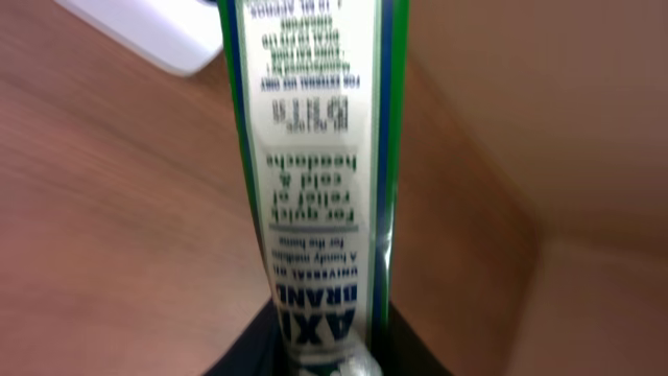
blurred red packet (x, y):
Not in view.
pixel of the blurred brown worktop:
<94, 230>
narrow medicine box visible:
YES.
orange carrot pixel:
Not in view.
